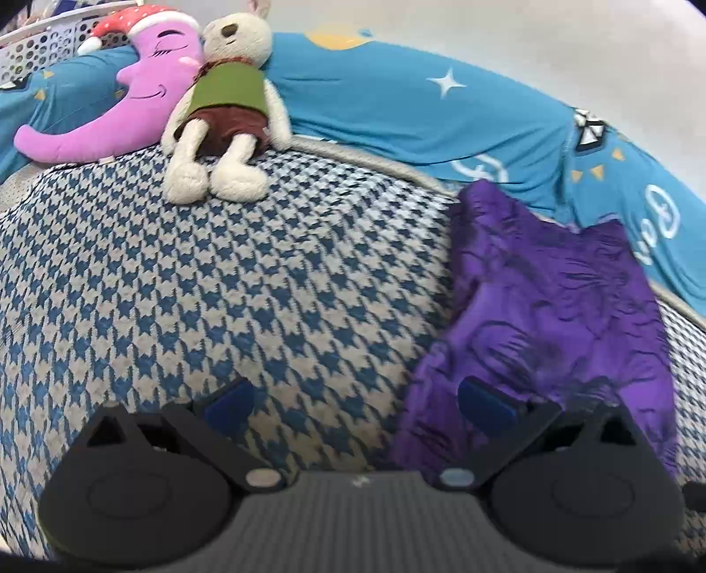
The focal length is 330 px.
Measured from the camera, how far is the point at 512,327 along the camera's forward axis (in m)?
0.169

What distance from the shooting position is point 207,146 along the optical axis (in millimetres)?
322

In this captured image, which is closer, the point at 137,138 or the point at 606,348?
the point at 606,348

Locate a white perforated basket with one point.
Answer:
[40,44]

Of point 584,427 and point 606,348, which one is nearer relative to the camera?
point 584,427

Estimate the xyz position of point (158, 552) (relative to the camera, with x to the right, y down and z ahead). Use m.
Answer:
(-0.033, 0.041, 0.035)

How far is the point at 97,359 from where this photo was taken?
0.500ft

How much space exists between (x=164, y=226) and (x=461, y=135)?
35.9cm

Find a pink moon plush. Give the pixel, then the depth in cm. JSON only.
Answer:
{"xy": [124, 110], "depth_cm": 29.7}

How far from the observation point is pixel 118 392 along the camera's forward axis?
0.143 metres

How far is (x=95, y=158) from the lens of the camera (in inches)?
11.69

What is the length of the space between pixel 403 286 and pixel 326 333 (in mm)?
75

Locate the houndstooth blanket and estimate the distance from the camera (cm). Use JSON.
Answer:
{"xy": [221, 287], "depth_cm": 21.9}

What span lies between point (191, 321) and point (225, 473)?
155mm

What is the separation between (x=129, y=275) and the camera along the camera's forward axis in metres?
0.206

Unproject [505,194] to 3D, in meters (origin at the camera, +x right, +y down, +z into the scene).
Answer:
(0.140, -0.106, 0.284)

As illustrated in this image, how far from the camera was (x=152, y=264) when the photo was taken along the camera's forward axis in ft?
0.724

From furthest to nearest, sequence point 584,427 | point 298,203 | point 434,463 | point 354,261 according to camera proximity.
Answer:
1. point 298,203
2. point 354,261
3. point 434,463
4. point 584,427

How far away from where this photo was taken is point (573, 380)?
6.58 inches

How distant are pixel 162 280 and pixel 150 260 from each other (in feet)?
0.104

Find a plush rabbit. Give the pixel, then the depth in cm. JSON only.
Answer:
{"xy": [221, 110], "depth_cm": 30.8}
